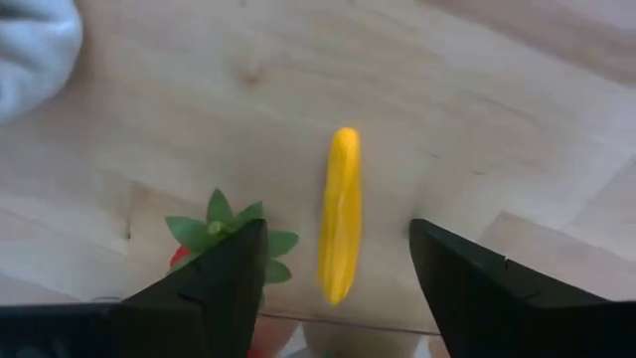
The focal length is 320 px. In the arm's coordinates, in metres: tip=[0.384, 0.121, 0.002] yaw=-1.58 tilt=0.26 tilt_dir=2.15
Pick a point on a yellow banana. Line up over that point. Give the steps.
Yellow banana: at (343, 190)
Spot straight below the gripper: (348, 232)
Offset right in the image ≈ -0.002 m
Offset up in the image ≈ 0.017 m
Image right, in the arm's axes = (cos(yaw), sin(yaw)) = (cos(-1.58), sin(-1.58)) = (-0.009, -1.000)
Image up, in the arm's axes = (-sin(yaw), cos(yaw)) = (1.000, -0.009)
Move = offset right · image right + offset up · image up = -0.002 · (-0.009, -1.000) + 0.017 · (1.000, -0.009) = (0.017, 0.002) m
New position = tip + move = (0.384, 0.121) + (0.017, 0.002) = (0.401, 0.123) m
Distance to move = √(0.017² + 0.002²) = 0.017 m
Already lined up (within 0.02 m)? 0.017 < 0.02, so yes
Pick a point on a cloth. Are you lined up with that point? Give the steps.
Cloth: at (41, 23)
Spot straight below the gripper: (348, 232)
Offset right in the image ≈ -0.085 m
Offset up in the image ≈ 0.063 m
Image right, in the arm's axes = (cos(yaw), sin(yaw)) = (cos(-1.58), sin(-1.58)) = (-0.009, -1.000)
Image up, in the arm's axes = (-sin(yaw), cos(yaw)) = (1.000, -0.009)
Move = offset right · image right + offset up · image up = -0.085 · (-0.009, -1.000) + 0.063 · (1.000, -0.009) = (0.064, 0.084) m
New position = tip + move = (0.384, 0.121) + (0.064, 0.084) = (0.448, 0.205) m
Distance to move = √(0.064² + 0.084²) = 0.106 m
Lined up (within 0.02 m)? 0.106 ≥ 0.02, so no
